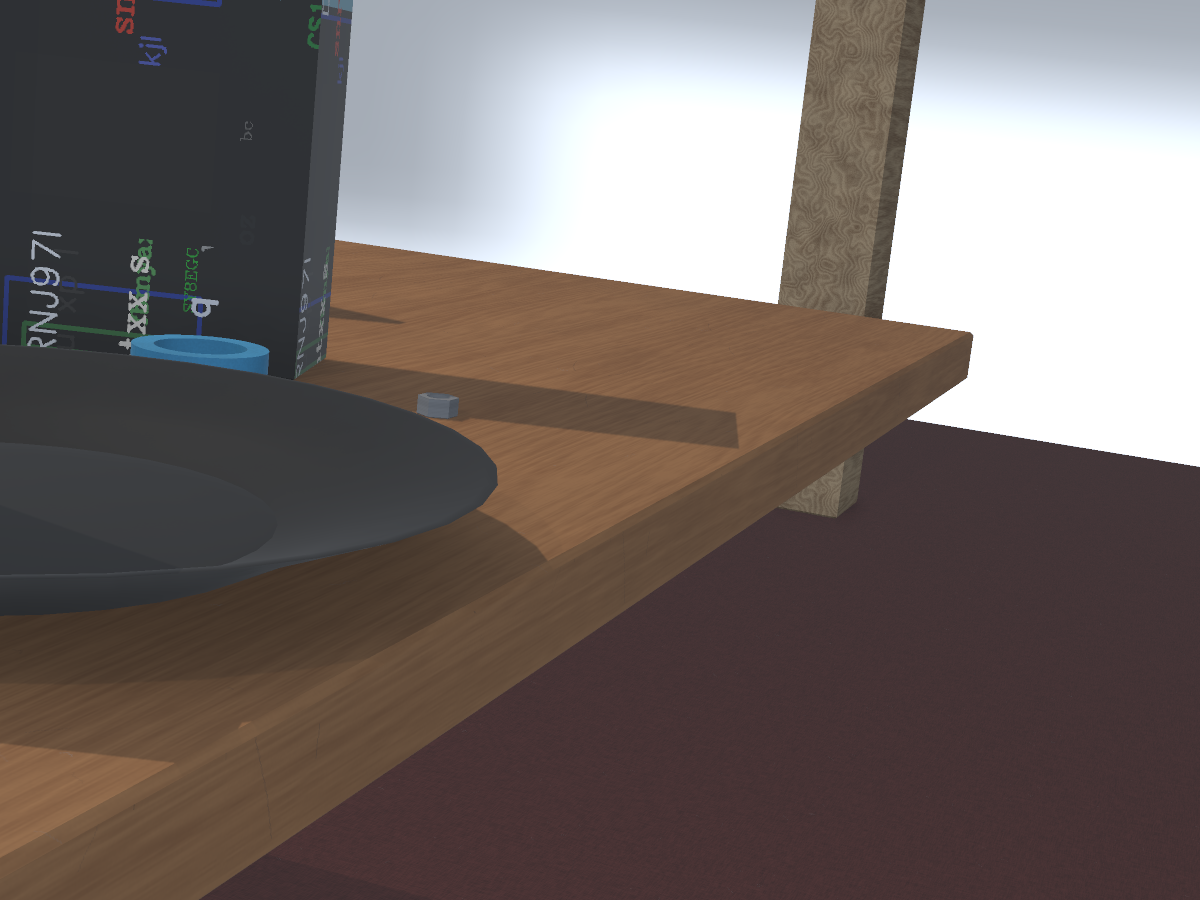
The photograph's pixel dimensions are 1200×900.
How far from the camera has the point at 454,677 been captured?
42.0cm

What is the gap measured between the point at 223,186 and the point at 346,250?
49.9cm

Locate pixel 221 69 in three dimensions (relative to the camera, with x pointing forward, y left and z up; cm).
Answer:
(66.8, 14.0, 14.0)

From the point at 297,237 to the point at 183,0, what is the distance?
0.312 feet

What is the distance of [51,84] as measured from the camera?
2.207 feet

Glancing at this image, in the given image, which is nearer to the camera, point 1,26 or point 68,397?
point 68,397

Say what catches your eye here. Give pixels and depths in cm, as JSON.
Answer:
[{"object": "nut", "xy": [437, 405], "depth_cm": 64.5}]

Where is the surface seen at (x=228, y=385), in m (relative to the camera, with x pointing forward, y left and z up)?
(0.556, 0.114, 0.020)

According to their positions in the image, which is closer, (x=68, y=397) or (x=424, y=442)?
(x=424, y=442)

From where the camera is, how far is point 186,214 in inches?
26.74

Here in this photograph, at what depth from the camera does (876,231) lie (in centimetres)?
354.6

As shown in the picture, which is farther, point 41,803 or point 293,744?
point 293,744

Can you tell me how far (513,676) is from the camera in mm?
456

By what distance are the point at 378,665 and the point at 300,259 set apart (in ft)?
1.076

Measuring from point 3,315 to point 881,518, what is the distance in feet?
10.247

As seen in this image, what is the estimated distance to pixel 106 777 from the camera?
0.305 meters

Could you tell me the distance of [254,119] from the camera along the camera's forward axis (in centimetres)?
67.1

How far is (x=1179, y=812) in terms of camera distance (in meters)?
2.246
